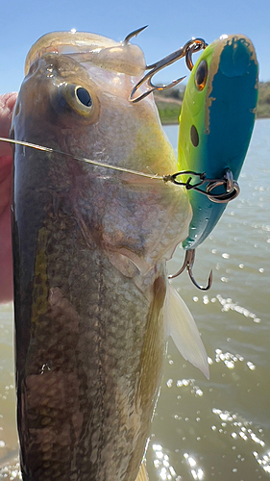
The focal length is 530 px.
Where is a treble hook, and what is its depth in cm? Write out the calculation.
Position in the image: (164, 63)
Edge pixels: (129, 99), (203, 39)
Apparent span = √((203 − 129)² + (99 − 39)²) = 95 px
Actual span ≈ 3.0 cm
Distance from the camera = focal length × actual span ÷ apparent span = 530 × 3.0 ÷ 95 = 16.7 cm
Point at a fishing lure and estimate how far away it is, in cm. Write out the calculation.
Position in the image: (210, 129)
Edge pixels: (199, 287), (220, 37)
Apparent span = √((220 − 199)² + (287 − 37)²) = 251 px
Actual span ≈ 7.5 cm
Distance from the camera = focal length × actual span ÷ apparent span = 530 × 7.5 ÷ 251 = 15.8 cm
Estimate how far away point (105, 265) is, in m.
0.17
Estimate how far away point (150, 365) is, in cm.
18.8
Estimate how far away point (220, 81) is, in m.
0.15
